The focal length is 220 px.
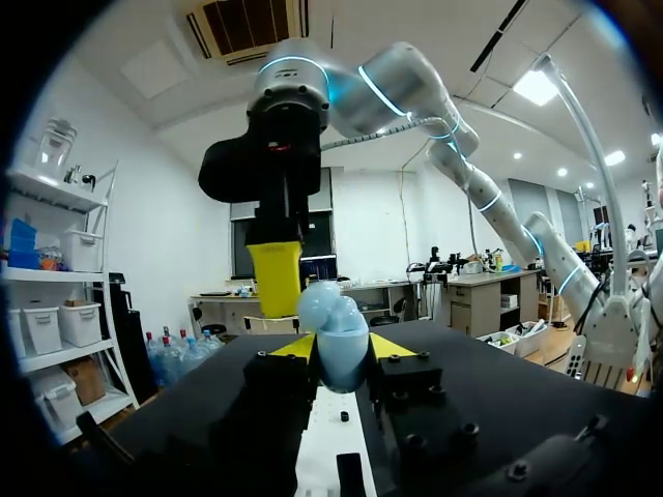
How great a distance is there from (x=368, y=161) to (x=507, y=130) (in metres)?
2.052

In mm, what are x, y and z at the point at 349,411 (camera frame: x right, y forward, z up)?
(11, 245, -221)

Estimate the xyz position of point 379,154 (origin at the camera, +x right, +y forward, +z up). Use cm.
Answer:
(51.9, 275.5, 134.6)

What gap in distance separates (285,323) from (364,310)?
136.9 centimetres

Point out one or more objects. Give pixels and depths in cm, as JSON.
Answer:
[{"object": "case", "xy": [334, 339], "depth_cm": 8.5}]

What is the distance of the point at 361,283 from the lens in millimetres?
2746

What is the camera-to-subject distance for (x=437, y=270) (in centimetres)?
196.6

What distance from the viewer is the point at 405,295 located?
8.881 feet

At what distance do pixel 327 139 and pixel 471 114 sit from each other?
1706 mm

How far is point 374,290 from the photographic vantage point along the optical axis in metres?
2.854

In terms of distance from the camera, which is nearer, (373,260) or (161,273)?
(161,273)

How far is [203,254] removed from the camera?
2589mm

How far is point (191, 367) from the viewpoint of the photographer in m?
1.139

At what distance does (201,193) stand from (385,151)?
8.616 ft

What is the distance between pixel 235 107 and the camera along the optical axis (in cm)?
147.7

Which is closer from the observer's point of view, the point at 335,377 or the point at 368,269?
the point at 335,377

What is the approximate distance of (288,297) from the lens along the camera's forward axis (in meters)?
0.137

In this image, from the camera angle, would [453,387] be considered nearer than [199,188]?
Yes
